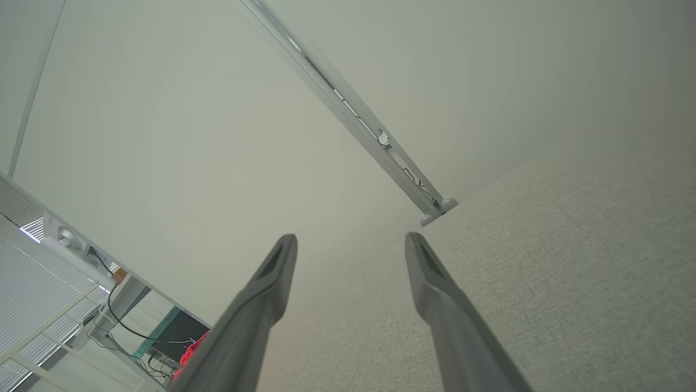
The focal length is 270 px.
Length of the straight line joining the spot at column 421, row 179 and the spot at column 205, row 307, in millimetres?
~931 millimeters

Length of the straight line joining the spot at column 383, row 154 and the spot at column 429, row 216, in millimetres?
~213 millimeters

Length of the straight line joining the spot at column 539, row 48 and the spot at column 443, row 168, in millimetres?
~317 millimeters

